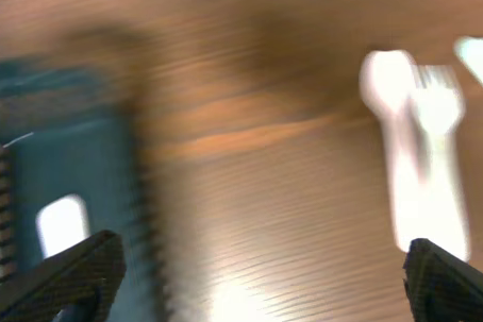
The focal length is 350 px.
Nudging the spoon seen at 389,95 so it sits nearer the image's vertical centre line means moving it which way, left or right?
left
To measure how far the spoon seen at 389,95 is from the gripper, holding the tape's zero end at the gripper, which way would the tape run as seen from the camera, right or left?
right
